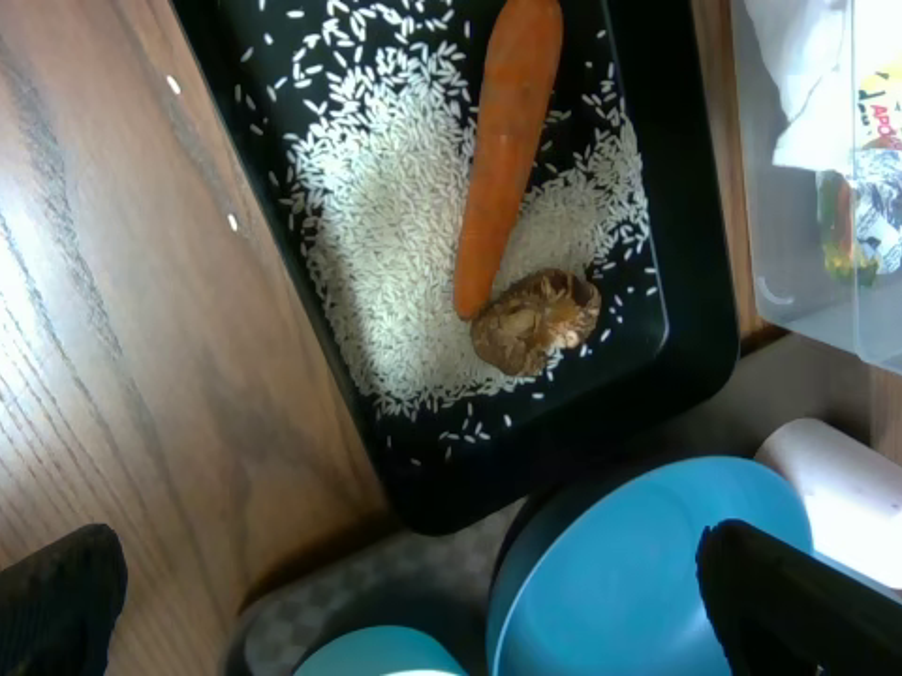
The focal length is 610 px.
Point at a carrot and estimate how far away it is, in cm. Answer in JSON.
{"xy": [528, 29], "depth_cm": 23.4}
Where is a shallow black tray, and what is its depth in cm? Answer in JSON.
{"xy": [658, 368], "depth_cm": 32.8}
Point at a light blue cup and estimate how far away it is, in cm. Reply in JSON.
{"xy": [594, 601], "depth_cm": 37.3}
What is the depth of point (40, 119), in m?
0.217
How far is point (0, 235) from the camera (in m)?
0.224
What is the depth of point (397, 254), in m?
0.269
